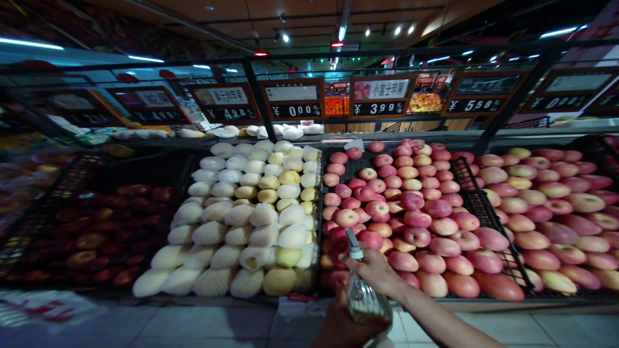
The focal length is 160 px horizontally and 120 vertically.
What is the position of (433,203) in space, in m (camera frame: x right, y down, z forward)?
(0.413, 0.130, 0.467)

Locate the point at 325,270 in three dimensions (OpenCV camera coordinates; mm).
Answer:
(53, 400, 473)

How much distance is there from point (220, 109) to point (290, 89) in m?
0.392

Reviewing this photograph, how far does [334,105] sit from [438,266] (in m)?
3.314

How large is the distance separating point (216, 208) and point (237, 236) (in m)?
0.146

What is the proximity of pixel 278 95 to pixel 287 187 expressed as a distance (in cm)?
56.0

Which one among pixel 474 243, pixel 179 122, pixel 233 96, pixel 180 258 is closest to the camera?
pixel 474 243

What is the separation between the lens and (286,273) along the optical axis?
44.2 centimetres

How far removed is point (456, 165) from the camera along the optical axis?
577 mm

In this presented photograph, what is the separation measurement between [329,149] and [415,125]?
3206mm

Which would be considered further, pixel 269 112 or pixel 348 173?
pixel 269 112

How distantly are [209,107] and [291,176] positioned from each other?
0.657 metres

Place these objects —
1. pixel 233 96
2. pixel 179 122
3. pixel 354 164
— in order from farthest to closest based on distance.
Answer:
pixel 179 122 > pixel 233 96 > pixel 354 164

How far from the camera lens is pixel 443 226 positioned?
1.417 ft

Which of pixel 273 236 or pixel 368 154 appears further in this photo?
pixel 368 154

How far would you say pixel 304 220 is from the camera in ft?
1.759

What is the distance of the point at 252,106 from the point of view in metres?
0.819

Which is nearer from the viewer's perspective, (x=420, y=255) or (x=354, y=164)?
(x=420, y=255)

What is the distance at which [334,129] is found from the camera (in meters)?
3.107

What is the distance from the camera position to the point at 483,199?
464 mm

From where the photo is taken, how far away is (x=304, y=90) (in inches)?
28.07

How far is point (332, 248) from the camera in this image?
0.496 m

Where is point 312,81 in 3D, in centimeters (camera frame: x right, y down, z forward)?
(1.7, -53.6, 69.3)
